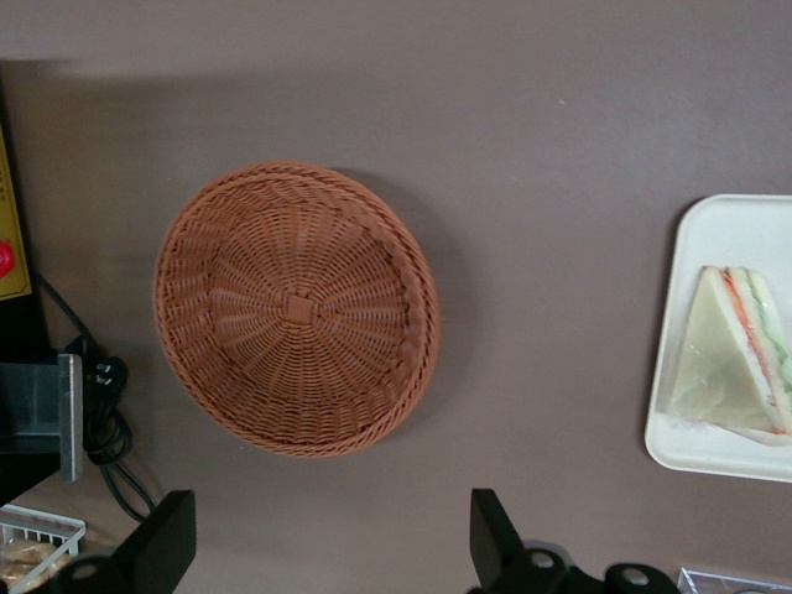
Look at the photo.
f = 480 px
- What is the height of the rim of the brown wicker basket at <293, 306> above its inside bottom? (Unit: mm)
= 48
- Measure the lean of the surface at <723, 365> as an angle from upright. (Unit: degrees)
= 86
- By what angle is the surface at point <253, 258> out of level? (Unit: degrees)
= 5
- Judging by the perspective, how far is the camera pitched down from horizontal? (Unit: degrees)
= 73
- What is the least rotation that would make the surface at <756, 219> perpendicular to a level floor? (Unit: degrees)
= 89
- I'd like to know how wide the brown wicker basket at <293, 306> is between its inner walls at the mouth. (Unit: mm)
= 273
